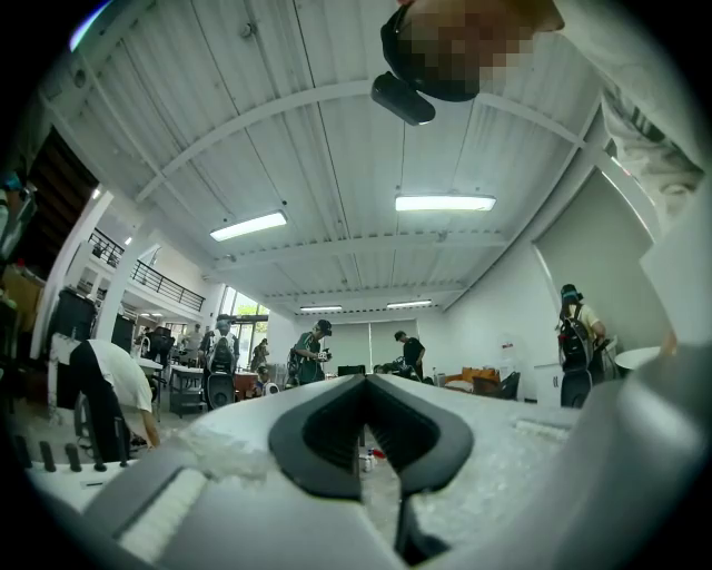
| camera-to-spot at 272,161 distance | 133 cm |
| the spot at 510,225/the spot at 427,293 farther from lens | the spot at 427,293 |
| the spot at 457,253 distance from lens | 283 cm |
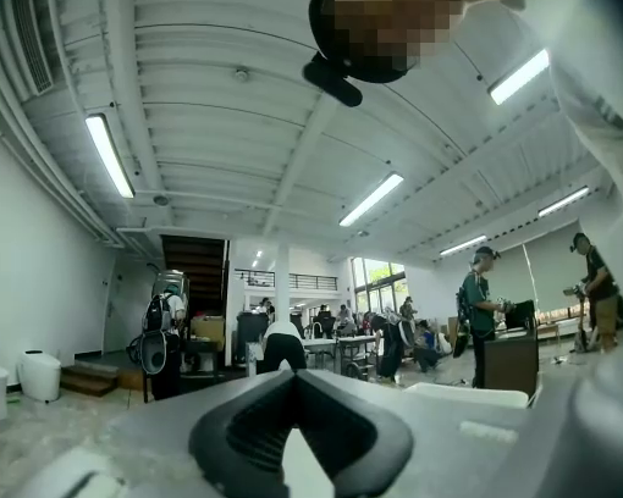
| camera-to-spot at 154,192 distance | 180 cm |
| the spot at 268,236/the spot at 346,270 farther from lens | the spot at 346,270 |
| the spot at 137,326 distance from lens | 285 cm |
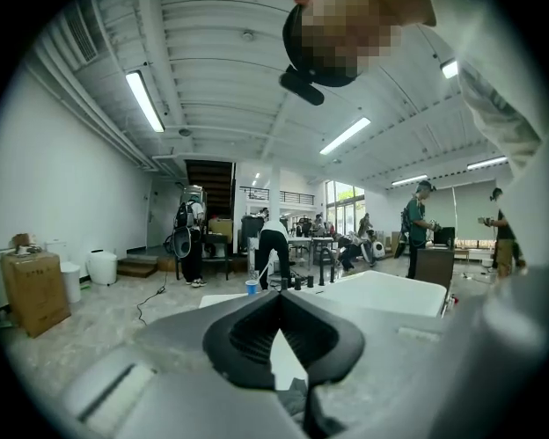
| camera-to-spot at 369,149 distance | 220 cm |
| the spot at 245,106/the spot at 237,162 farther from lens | the spot at 237,162 |
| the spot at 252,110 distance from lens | 178 cm |
